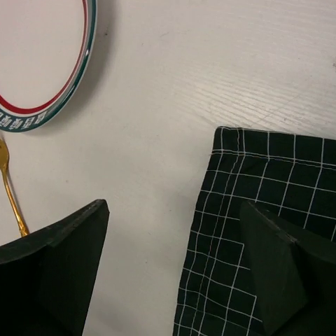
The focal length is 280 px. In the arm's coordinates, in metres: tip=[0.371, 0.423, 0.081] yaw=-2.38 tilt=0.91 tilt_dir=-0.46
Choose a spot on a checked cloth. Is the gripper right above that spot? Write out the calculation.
Checked cloth: pixel (301, 210)
Spot straight below the gripper: (210, 192)
Gap right in the image ≈ 0.063 m
Gap up in the image ≈ -0.009 m
Image right, in the arm's axes = (cos(yaw), sin(yaw)) = (cos(-2.38), sin(-2.38)) = (-0.724, -0.690)
Image up, in the arm's axes = (-sin(yaw), cos(yaw)) = (0.690, -0.724)
Move = gap right × image right + gap up × image up = 0.063 × (-0.724, -0.690) + (-0.009) × (0.690, -0.724) = (-0.052, -0.037) m
New position = tip + move = (0.371, 0.423) + (-0.052, -0.037) = (0.319, 0.386) m
Length of the move = √((-0.052)² + (-0.037)²) = 0.064 m
Lined up (within 0.02 m)? 0.064 ≥ 0.02, so no
